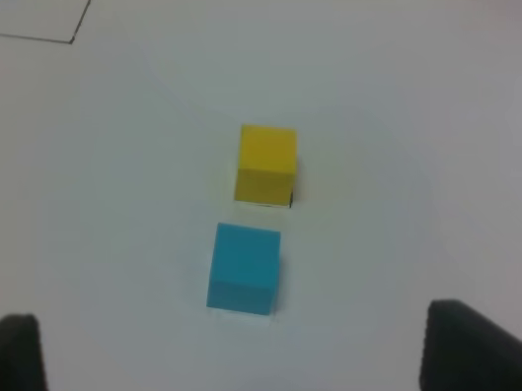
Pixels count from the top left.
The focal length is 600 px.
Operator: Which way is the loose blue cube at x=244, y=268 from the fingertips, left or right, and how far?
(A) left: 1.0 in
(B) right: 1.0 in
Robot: (B)
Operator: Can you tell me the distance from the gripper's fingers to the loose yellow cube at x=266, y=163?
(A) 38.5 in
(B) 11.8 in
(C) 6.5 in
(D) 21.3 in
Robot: (B)
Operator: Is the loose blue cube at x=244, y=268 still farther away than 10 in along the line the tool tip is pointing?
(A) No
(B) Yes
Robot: (A)
